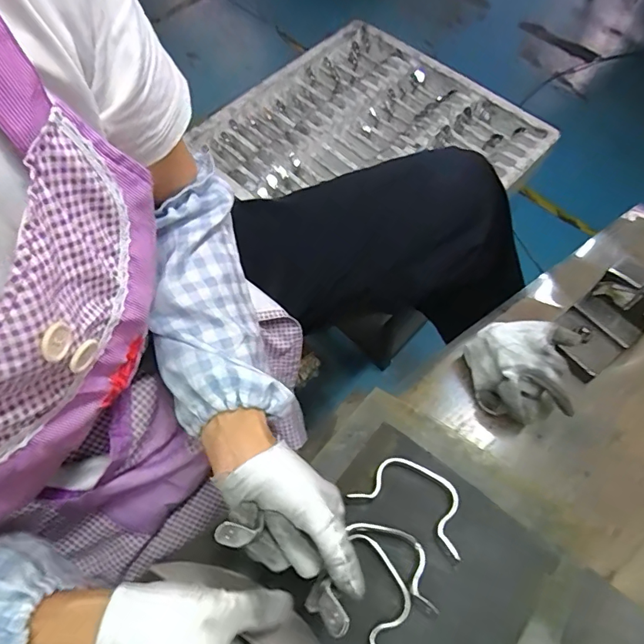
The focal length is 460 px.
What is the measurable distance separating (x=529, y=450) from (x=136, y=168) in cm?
39.6

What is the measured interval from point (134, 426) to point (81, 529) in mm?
125

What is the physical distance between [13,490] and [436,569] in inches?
12.13

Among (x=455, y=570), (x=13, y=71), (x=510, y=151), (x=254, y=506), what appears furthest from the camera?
(x=510, y=151)

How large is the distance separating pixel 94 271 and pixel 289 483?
0.18 m

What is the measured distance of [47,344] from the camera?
8.56 inches

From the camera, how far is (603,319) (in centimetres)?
44.4

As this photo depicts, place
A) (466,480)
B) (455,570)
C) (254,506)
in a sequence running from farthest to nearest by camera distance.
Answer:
(466,480) > (455,570) > (254,506)

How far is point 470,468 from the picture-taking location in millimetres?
415

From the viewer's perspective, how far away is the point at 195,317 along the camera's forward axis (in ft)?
1.20

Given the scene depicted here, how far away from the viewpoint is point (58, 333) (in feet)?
0.73

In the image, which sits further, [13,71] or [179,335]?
[179,335]

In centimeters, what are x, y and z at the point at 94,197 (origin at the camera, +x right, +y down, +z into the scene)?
(-12.4, -6.8, 25.3)

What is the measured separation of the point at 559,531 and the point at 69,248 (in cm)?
42.4

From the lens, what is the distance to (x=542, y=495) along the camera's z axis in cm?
40.5

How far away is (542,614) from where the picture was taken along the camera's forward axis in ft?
1.19

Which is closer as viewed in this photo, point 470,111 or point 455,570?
point 455,570

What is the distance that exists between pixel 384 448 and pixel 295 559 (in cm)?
13.8

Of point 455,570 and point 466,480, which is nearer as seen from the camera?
point 455,570

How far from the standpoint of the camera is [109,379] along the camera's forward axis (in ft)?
1.00

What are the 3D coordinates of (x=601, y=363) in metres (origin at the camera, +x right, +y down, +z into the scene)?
(0.265, 0.039, 0.438)

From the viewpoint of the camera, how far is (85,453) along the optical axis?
38.3 centimetres

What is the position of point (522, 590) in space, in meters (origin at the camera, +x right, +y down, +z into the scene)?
(0.159, 0.213, 0.368)
